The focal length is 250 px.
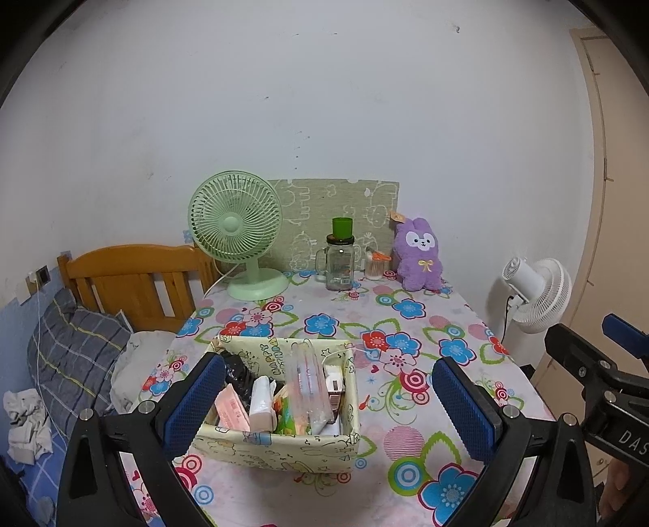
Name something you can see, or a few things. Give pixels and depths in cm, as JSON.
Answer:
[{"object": "purple plush rabbit", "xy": [419, 256], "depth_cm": 65.3}, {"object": "fabric storage box", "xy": [280, 444], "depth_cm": 19.6}]

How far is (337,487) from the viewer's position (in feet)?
0.724

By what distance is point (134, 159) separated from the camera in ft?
1.918

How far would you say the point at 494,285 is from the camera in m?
0.843

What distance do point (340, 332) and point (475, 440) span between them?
444 mm

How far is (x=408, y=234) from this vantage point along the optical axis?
682 mm

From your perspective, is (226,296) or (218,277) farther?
(218,277)

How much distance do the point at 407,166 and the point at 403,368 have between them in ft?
1.873

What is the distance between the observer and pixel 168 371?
14.80 inches

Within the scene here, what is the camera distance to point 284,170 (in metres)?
0.659

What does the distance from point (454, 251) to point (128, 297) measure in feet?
4.121

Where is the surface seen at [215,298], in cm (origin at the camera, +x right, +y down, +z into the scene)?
(-30.3, 4.2, 62.8)

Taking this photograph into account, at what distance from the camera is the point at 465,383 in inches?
3.23

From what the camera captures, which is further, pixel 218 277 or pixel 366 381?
pixel 218 277

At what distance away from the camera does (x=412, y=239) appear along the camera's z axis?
0.672 m

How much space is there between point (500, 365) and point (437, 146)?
63.0 cm

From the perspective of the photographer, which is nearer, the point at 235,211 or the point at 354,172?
the point at 235,211

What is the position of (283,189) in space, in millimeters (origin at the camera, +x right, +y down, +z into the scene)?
(-127, -273, 686)
